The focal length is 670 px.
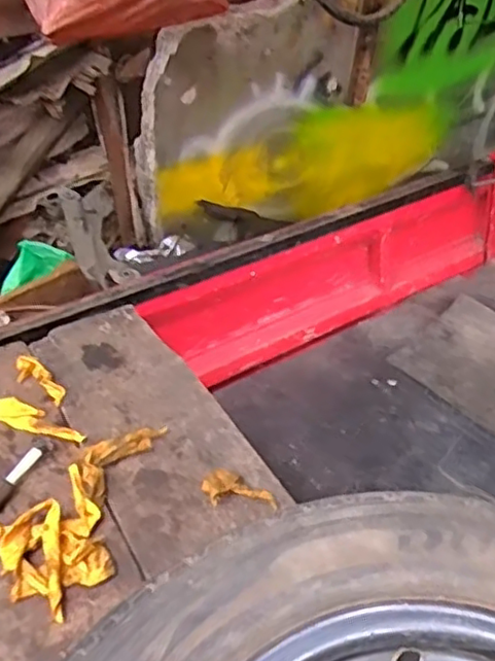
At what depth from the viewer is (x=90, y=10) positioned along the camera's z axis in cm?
118.0

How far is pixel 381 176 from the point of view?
6.966ft

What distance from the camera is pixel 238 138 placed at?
1.82m

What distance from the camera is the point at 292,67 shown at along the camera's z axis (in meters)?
1.75

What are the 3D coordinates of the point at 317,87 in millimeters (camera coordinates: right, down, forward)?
(195, -682, 1819)

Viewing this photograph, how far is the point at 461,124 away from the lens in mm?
2151

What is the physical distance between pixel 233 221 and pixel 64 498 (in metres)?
1.32

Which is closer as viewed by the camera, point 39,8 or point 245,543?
point 245,543

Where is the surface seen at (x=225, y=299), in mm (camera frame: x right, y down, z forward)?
(-41, -64, 1345)

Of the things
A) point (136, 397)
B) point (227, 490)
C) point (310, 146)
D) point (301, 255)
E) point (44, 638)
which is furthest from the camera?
point (310, 146)

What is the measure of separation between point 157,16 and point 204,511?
92.3 cm

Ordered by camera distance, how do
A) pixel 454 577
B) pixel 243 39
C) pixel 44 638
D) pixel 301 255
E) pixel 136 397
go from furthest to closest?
1. pixel 243 39
2. pixel 301 255
3. pixel 136 397
4. pixel 44 638
5. pixel 454 577

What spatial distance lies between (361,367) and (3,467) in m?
0.79

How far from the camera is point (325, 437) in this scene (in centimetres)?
125.4

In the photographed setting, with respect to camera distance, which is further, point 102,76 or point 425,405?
point 102,76

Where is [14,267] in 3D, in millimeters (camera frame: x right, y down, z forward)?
(-535, -150, 1610)

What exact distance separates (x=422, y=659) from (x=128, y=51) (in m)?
1.62

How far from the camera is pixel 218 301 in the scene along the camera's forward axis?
52.53 inches

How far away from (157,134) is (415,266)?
0.74m

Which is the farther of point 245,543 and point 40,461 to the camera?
point 40,461

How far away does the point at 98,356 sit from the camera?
38.48 inches

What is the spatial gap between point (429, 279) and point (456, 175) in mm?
268

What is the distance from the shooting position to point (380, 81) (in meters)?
1.89
